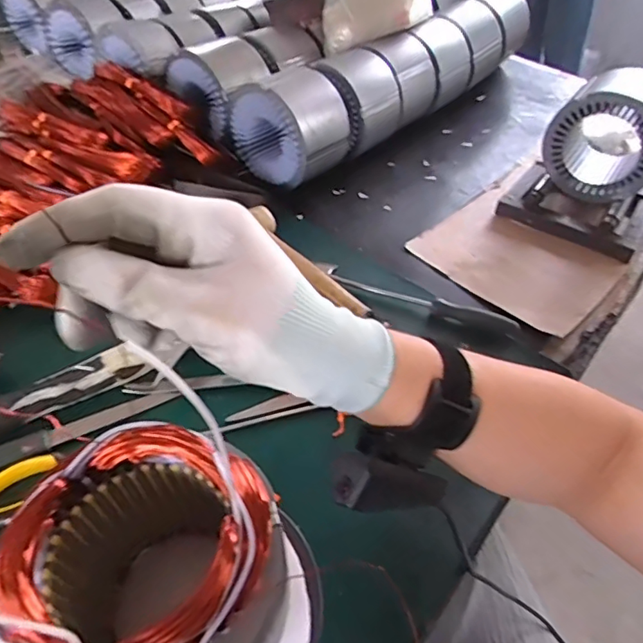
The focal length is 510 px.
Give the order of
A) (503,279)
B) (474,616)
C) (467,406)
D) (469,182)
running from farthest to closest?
(469,182) > (503,279) > (474,616) > (467,406)

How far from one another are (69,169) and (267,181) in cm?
27.4

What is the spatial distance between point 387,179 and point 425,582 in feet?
2.107

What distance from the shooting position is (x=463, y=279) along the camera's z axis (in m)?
0.673

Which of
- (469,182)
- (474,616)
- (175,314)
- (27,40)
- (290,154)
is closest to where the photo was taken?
(175,314)

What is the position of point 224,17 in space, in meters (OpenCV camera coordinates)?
(-0.186, -0.585, 0.984)

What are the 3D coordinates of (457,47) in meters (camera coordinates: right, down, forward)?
(0.266, -0.534, 0.975)

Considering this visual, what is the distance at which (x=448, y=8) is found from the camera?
113.6 cm

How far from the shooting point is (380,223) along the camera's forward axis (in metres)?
0.775

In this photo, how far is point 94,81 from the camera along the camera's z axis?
77.6cm

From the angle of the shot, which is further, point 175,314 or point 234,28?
point 234,28

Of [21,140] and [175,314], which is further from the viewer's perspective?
[21,140]

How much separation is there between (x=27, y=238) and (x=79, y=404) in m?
0.374

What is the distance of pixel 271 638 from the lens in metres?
0.324

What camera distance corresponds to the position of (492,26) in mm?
1053

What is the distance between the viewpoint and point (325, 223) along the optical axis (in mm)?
767

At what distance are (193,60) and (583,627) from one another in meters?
1.350

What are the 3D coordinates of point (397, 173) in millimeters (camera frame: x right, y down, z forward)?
(135, -260, 886)

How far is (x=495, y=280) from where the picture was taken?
2.182 feet

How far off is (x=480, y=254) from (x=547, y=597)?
0.884m

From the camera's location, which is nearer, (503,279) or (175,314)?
(175,314)

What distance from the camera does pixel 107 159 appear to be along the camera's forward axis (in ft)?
2.321

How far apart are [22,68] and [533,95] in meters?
1.088
